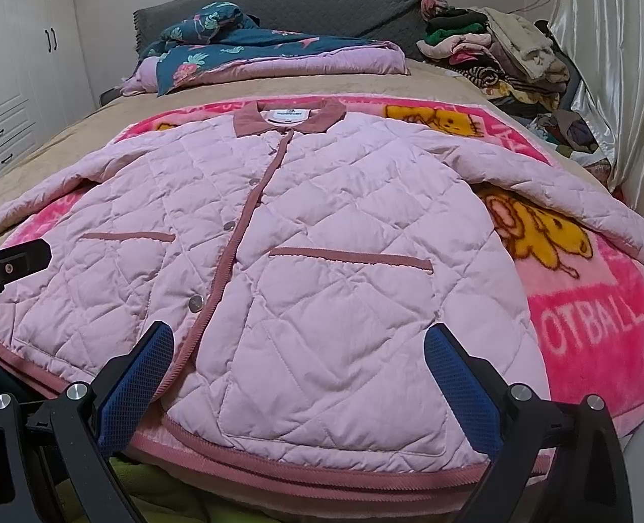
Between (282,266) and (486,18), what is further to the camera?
(486,18)

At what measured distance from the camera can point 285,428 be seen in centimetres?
16.9

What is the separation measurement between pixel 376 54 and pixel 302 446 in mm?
1456

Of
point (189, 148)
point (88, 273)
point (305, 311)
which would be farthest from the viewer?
point (189, 148)

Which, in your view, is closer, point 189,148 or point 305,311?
point 305,311

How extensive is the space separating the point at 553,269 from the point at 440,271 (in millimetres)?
157

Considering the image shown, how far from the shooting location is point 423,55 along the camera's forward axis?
5.359 feet

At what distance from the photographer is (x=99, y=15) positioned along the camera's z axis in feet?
4.732

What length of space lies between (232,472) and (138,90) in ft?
6.047

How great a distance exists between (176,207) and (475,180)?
0.374m

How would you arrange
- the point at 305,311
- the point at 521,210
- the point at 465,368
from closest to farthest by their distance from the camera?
the point at 465,368 → the point at 305,311 → the point at 521,210

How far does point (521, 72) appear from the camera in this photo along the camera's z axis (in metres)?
1.217

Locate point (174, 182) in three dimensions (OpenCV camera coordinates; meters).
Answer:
(-0.197, -0.105, 0.374)

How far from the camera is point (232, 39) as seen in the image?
4.081ft

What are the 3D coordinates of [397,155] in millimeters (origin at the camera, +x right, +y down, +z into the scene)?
(107, -145, 402)

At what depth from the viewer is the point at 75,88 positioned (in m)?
1.740

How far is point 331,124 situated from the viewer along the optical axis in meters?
0.512

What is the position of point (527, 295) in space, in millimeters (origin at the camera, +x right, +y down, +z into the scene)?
(198, 36, 250)

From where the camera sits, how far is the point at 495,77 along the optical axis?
4.198 ft

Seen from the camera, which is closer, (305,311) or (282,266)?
(305,311)

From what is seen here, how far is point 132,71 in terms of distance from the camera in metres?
1.868

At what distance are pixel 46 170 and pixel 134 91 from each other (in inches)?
41.00

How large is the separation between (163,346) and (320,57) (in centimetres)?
141.6
